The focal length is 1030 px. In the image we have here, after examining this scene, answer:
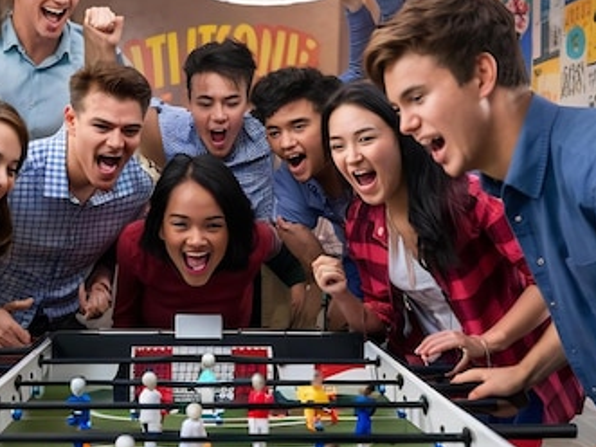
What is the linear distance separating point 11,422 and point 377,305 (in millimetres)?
1244

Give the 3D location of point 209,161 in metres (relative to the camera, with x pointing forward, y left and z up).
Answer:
(3.27, 0.28, 0.20)

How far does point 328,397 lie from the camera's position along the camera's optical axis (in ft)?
7.57

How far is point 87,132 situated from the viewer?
310 cm

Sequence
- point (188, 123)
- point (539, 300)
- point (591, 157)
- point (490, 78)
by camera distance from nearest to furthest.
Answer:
1. point (591, 157)
2. point (490, 78)
3. point (539, 300)
4. point (188, 123)

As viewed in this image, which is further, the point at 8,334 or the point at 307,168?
the point at 307,168

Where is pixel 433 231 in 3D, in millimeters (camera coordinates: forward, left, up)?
(2628, -338, -21)

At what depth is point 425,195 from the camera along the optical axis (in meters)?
2.68

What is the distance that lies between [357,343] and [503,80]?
43.2 inches

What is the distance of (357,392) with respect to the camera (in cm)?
265

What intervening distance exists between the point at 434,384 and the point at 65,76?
2141 mm

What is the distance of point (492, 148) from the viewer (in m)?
1.97

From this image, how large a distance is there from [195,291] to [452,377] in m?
1.24

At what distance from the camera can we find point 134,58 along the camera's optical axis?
24.5ft

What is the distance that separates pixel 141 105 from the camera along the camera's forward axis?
126 inches

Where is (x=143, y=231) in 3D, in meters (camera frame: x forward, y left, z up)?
(3.30, 0.50, -0.03)

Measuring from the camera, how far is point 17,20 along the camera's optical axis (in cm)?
363

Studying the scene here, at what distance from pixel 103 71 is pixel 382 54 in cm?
129

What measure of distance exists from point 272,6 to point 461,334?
205 inches

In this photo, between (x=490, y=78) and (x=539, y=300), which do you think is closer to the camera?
(x=490, y=78)

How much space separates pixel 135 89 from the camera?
3.13m

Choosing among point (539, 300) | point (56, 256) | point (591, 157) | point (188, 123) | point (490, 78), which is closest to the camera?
point (591, 157)

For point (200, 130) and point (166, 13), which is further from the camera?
point (166, 13)
